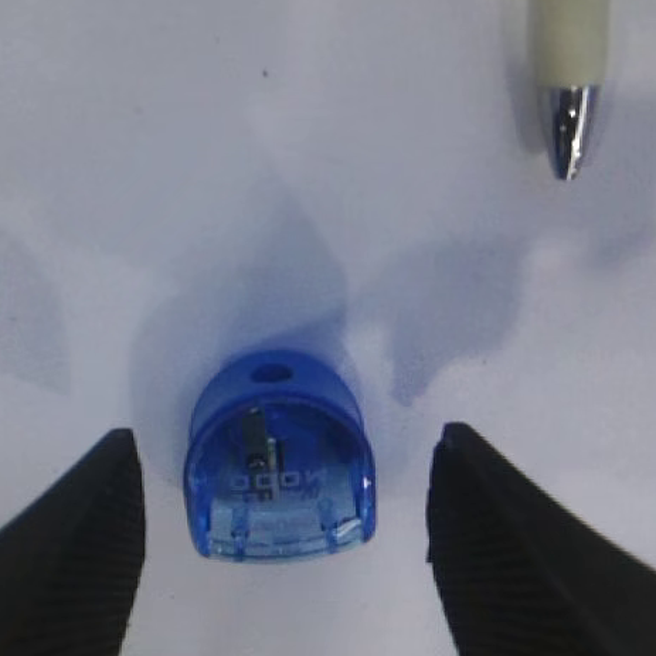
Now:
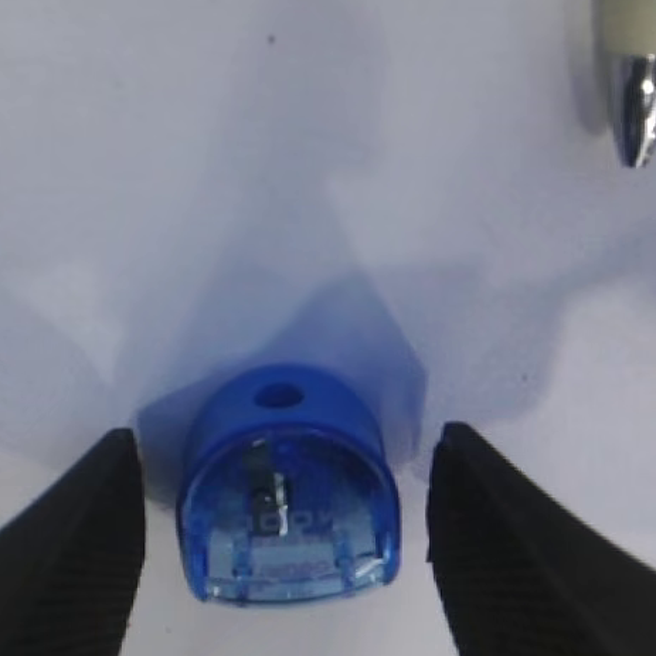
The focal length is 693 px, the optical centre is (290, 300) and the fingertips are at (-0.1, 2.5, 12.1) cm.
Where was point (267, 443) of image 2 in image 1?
[261, 411]
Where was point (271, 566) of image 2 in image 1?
[265, 522]
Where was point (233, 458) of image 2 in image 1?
[232, 424]
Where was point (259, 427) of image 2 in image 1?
[255, 396]
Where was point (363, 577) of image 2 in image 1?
[344, 536]
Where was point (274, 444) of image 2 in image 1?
[267, 411]
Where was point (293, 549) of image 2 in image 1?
[284, 512]
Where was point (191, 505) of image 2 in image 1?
[196, 468]
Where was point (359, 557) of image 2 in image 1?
[342, 522]
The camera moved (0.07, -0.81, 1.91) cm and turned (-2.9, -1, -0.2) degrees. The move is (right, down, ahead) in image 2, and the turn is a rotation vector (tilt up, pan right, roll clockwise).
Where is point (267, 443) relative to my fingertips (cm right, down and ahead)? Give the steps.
Same point in image 1: (261, 411)
Lens distortion: small
Corrected for the turn = (261, 411) rotated by (2.9, 1, 0.2) degrees = (273, 375)
Parallax in y = 375 - 443 = -68 px
Pixels from centre = 375 - 300 = 75 px
Depth = (focal length × move down - pixels from centre × move ahead) / parallax = (693 × (-0.81) - 75 × 1.91) / (-68) = (-561.33 - 143.25) / (-68) = -704.58 / (-68) = 10.4 cm
Right of the camera = (x - centre x) × depth / focal length = (267 - 290) × 10.4 / 693 = -0.3 cm
Down from the camera = (y - centre y) × depth / focal length = (443 - 300) × 10.4 / 693 = 2.1 cm
Offset = (right, down, depth) - fingertips = (-0.3, 2.1, 10.4) - (-0.1, 2.5, 12.1) = (-0.2, -0.4, -1.7) cm
Between the fingers? maybe
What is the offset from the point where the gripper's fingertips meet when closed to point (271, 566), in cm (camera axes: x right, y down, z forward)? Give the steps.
Same point in image 1: (265, 522)
Lens distortion: small
Corrected for the turn = (265, 522) rotated by (2.9, 1, 0.2) degrees = (277, 484)
Parallax in y = 484 - 566 = -82 px
Pixels from centre = 484 - 300 = 184 px
Depth = (focal length × move down - pixels from centre × move ahead) / parallax = (693 × (-0.81) - 184 × 1.91) / (-82) = (-561.33 - 351.44) / (-82) = -912.77 / (-82) = 11.1 cm
Right of the camera = (x - centre x) × depth / focal length = (271 - 290) × 11.1 / 693 = -0.3 cm
Down from the camera = (y - centre y) × depth / focal length = (566 - 300) × 11.1 / 693 = 4.3 cm
Offset = (right, down, depth) - fingertips = (-0.3, 4.3, 11.1) - (-0.1, 2.5, 12.1) = (-0.2, 1.8, -1.0) cm
Between the fingers? maybe
